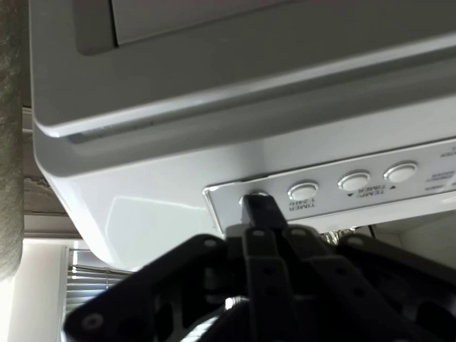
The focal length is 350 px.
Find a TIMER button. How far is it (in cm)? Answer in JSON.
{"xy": [303, 191], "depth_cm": 17.9}
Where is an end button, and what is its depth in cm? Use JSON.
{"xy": [243, 199], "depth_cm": 16.8}
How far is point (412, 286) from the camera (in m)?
0.10
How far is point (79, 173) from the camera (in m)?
0.16
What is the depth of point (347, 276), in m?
0.10
